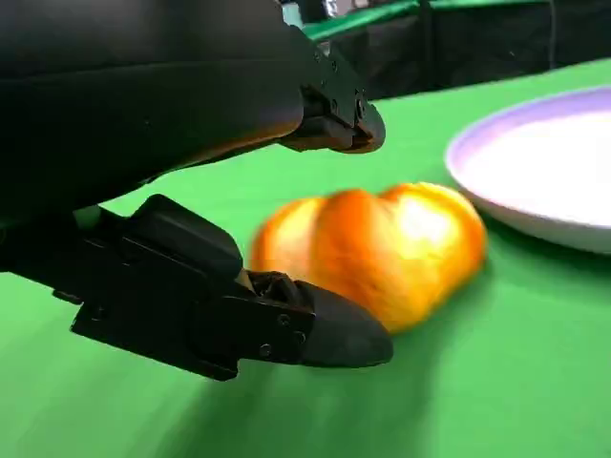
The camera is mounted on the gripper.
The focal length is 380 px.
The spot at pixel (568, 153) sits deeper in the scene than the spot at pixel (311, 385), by 10.2 cm.
